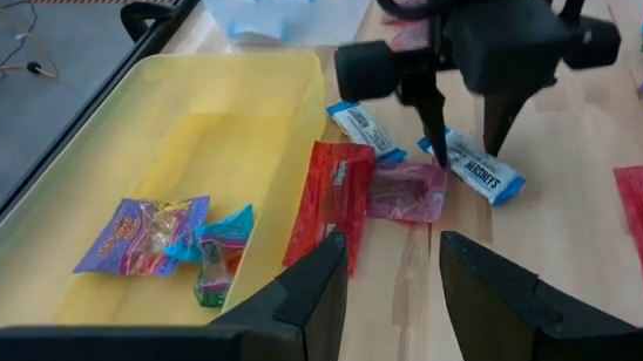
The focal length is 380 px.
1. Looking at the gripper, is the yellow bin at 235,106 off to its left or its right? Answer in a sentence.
In this image, the yellow bin at 235,106 sits on the gripper's left.
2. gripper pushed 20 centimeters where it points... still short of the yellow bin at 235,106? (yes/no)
yes
